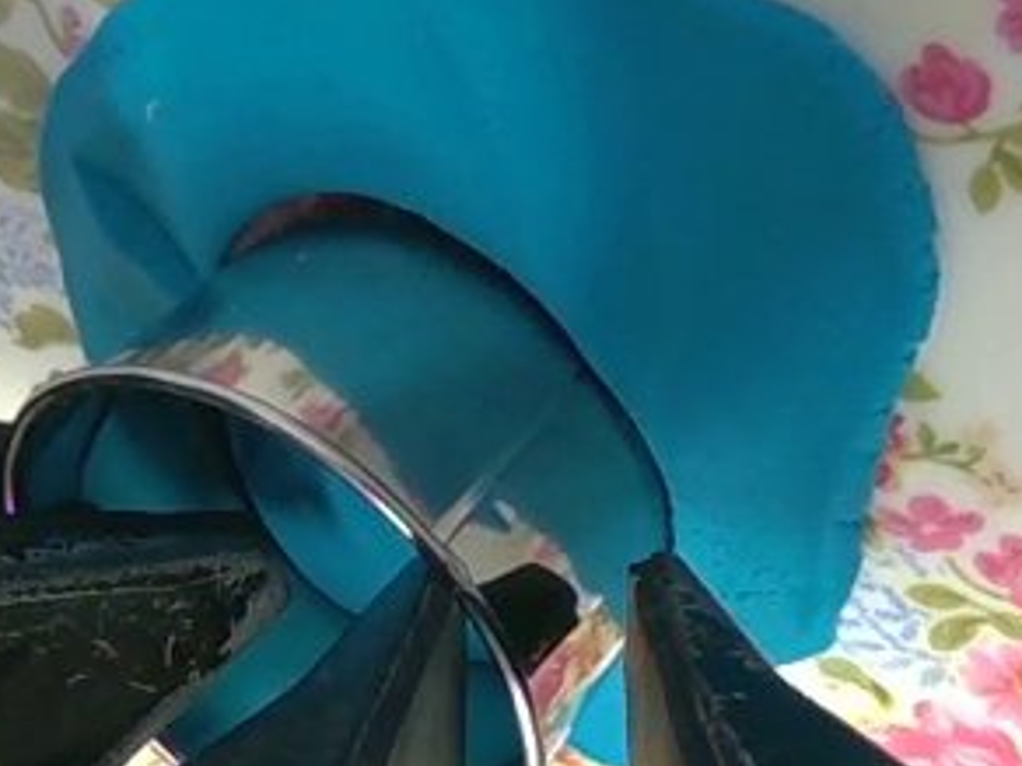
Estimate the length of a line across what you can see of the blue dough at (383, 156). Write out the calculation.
Physical size ≈ 9.4 cm
Edges: (100, 32), (901, 383)
Apparent size = √((901 - 100)² + (383 - 32)²) = 875 px
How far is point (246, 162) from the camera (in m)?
0.164
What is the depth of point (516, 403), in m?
0.151
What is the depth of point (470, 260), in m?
0.159
